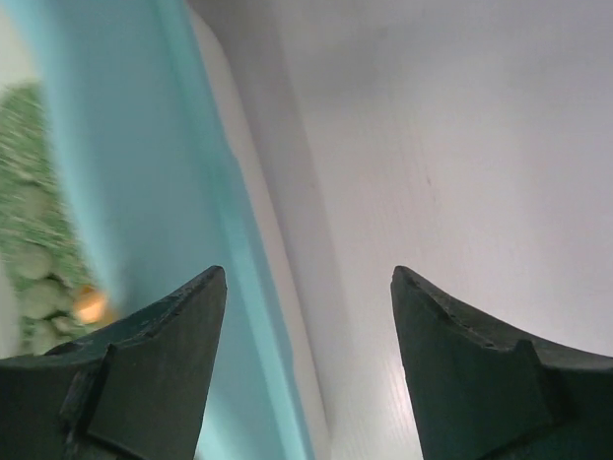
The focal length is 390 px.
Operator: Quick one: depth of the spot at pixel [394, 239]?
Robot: 10.8 inches
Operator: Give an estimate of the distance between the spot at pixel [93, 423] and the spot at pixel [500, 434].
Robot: 2.7 inches
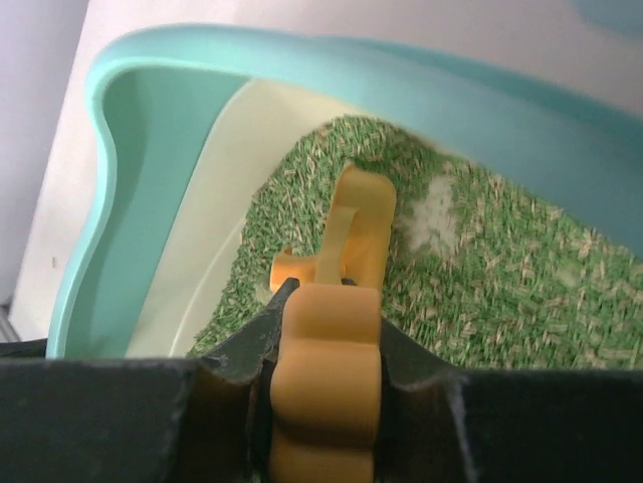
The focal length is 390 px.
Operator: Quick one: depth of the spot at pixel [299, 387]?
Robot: 2.8 inches
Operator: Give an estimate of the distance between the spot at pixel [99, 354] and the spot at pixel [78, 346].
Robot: 1.0 inches
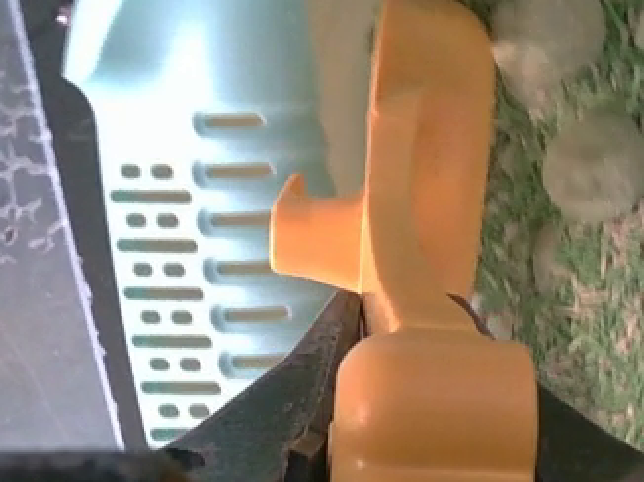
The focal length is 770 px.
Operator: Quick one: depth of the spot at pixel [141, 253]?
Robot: 9.1 inches
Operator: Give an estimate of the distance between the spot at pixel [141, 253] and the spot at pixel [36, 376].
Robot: 11.7 inches
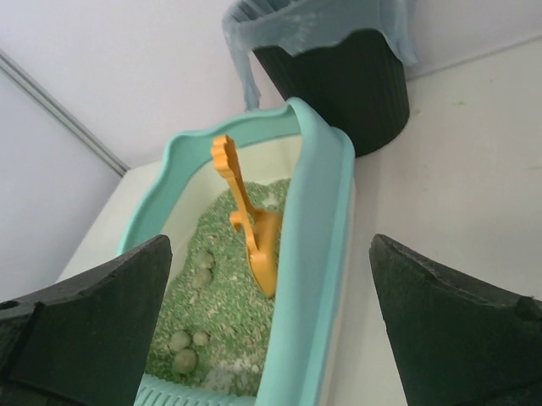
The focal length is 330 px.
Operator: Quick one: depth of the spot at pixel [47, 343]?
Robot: 2.6 inches
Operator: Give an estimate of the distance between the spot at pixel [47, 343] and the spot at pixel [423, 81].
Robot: 27.4 inches
